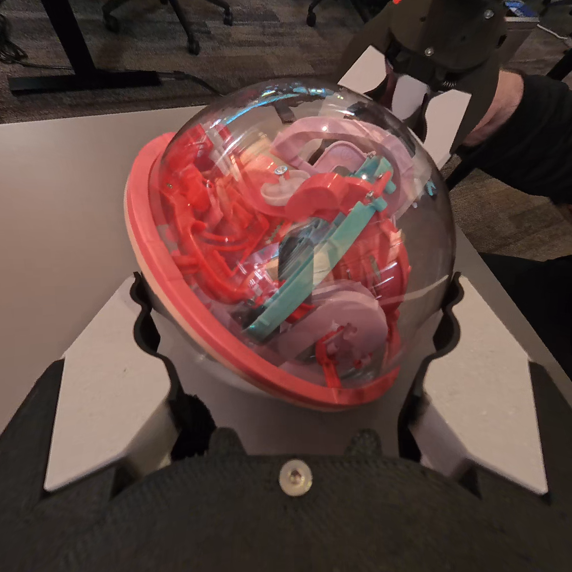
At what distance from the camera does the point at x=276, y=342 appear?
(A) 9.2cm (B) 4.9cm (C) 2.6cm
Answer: A
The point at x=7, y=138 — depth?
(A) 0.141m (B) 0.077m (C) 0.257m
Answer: C
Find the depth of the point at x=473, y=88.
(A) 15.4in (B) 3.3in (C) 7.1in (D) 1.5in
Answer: C
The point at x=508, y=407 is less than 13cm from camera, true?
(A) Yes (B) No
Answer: A
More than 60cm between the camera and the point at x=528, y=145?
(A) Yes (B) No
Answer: B
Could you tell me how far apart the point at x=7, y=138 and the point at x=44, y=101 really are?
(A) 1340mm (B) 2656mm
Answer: A
